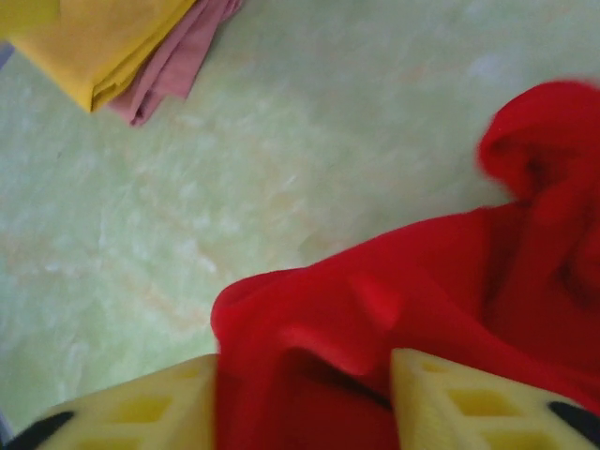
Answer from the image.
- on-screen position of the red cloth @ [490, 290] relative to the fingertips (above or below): Above.
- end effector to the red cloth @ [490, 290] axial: 3 inches.
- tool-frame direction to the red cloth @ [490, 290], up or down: Down.
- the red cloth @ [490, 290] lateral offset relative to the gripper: Right 3 inches.
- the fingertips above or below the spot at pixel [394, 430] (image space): Above.
